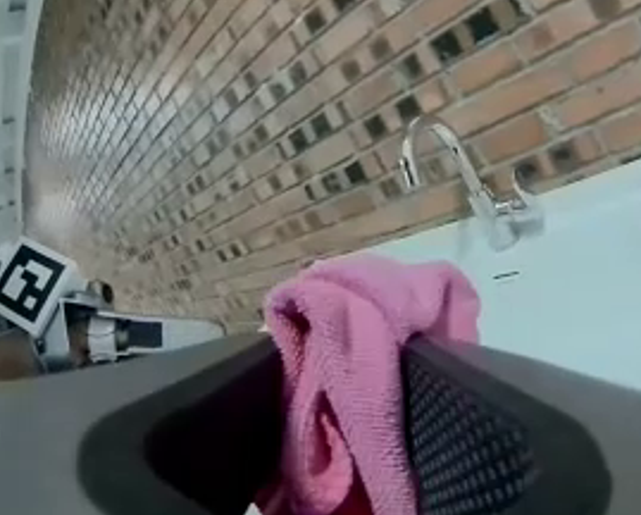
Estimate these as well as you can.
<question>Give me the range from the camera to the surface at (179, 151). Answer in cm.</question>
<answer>109 cm.</answer>
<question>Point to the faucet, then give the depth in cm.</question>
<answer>(494, 220), 53 cm</answer>
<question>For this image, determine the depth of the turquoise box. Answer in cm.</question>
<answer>Not in view.</answer>
